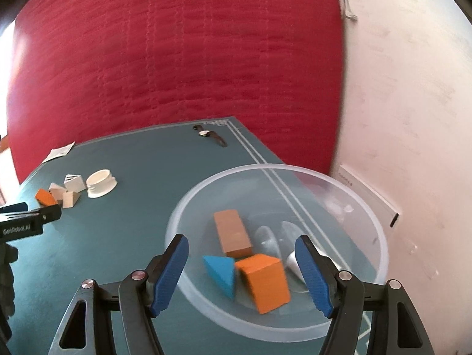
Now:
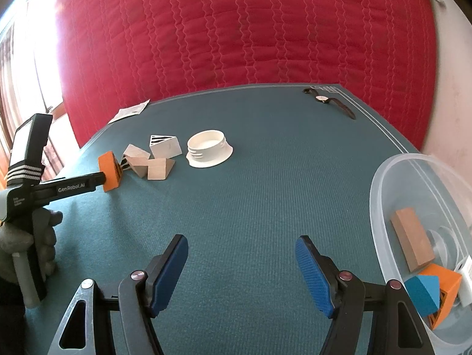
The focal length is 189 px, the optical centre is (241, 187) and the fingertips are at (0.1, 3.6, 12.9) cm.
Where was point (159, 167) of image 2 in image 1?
[69, 198]
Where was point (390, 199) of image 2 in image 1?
[215, 204]
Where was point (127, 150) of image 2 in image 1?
[50, 187]
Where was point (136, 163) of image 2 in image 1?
[55, 196]
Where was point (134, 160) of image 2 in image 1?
[55, 194]
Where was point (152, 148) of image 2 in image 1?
[65, 185]
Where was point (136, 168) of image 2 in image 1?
[55, 199]
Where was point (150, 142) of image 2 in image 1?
[65, 180]
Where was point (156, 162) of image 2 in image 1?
[67, 194]
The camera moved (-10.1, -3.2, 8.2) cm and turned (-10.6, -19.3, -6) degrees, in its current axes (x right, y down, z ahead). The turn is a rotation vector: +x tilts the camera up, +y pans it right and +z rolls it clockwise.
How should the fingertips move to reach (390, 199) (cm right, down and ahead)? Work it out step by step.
In image 1: (215, 204)
Lens distortion: too large to triangulate
Estimated depth ≈ 14.8 cm
Right of the camera ≈ 15.2 cm
Down from the camera ≈ 1.1 cm
Offset = (right, down, depth) − fingertips = (15.2, 1.1, 14.8) − (0.1, 3.6, 12.9) = (15.1, -2.5, 1.9) cm
Between the fingers? no
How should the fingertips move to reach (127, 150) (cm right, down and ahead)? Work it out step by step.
In image 1: (50, 187)
Lens distortion: too large to triangulate
Estimated depth ≈ 24.8 cm
Right of the camera ≈ -17.5 cm
Down from the camera ≈ -5.7 cm
Offset = (right, down, depth) − fingertips = (-17.5, -5.7, 24.8) − (0.1, 3.6, 12.9) = (-17.6, -9.3, 11.9) cm
Between the fingers? no
